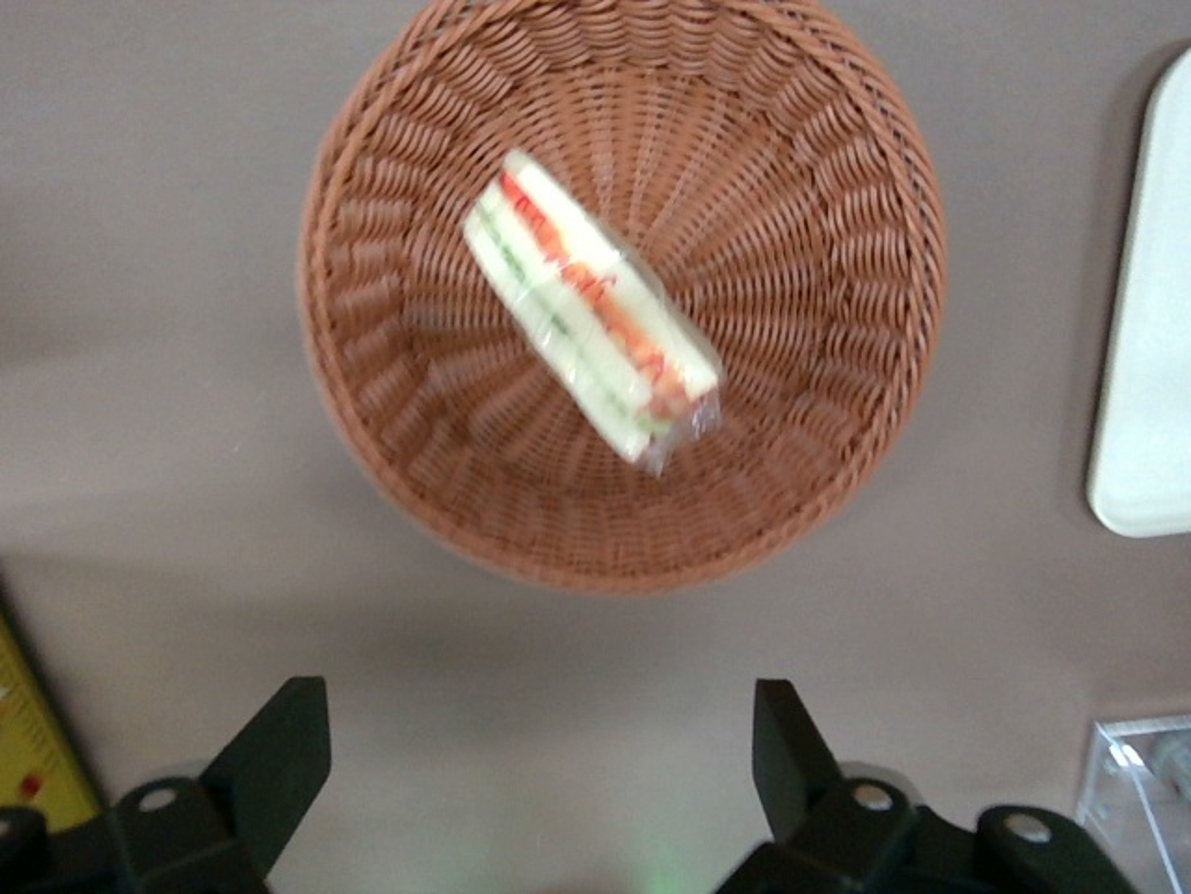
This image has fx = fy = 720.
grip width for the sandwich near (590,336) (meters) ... 0.055
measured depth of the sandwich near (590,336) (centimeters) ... 28.4
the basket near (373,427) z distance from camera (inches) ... 14.0
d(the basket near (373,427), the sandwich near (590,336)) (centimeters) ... 13.3
